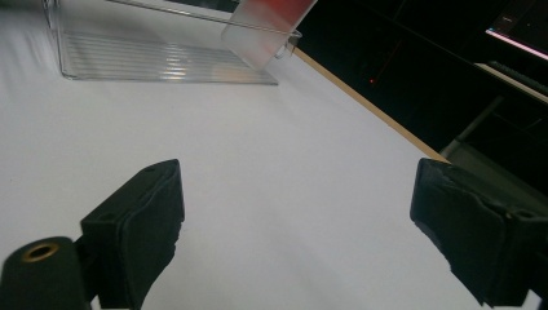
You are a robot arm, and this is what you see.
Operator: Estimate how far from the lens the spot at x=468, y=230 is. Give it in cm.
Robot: Maybe 7.3 centimetres.
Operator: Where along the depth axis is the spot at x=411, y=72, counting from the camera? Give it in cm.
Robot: Roughly 168.3 centimetres.
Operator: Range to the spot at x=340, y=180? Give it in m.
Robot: I'd say 0.277 metres.
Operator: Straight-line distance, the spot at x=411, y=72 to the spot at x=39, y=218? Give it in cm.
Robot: Looks like 188.4 centimetres.
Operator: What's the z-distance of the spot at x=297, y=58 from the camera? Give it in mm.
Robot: Its depth is about 520 millimetres.
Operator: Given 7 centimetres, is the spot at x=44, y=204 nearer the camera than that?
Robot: No
